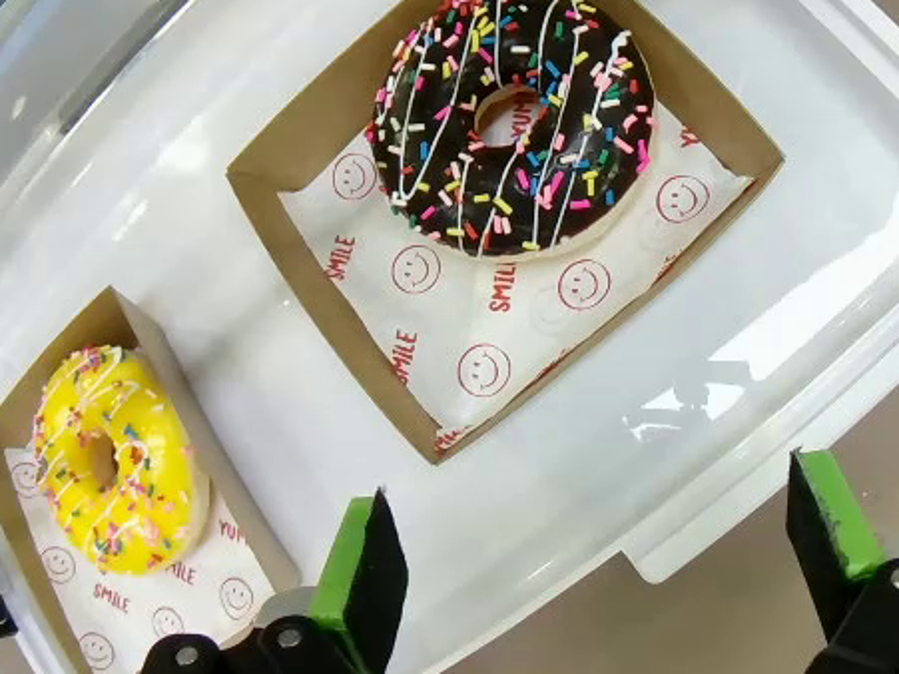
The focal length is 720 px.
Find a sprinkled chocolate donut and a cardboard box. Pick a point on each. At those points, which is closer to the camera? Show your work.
Sprinkled chocolate donut: at (475, 196), depth ≈ 21.2 cm
Cardboard box: at (329, 112), depth ≈ 24.8 cm
Compare the depths: 21.2 < 24.8
Closer: sprinkled chocolate donut
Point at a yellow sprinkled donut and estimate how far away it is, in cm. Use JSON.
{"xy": [126, 489], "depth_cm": 22.6}
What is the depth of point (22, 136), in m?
0.278
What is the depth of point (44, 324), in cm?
28.7
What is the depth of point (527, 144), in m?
0.214
